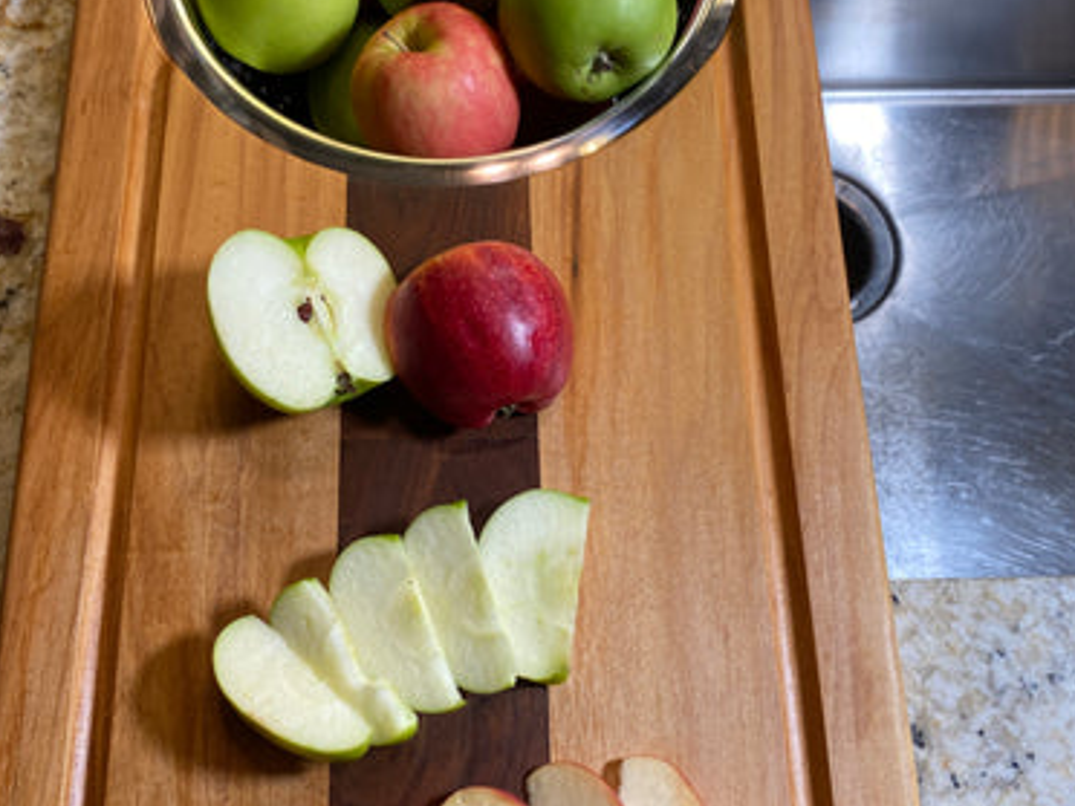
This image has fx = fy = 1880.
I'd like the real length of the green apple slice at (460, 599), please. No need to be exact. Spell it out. Seven centimetres
